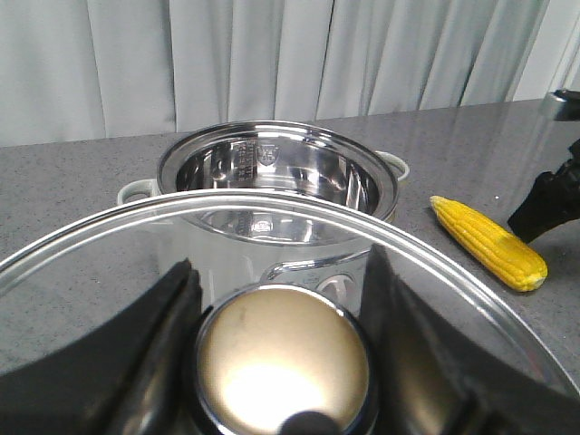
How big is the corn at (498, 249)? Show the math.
Actual size ≈ 18.6 cm
Edges: (430, 197), (541, 283)
Apparent size = √((541 - 430)² + (283 - 197)²) = 140 px
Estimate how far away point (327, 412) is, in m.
0.086
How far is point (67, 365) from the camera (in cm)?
6.9
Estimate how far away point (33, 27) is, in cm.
62.5
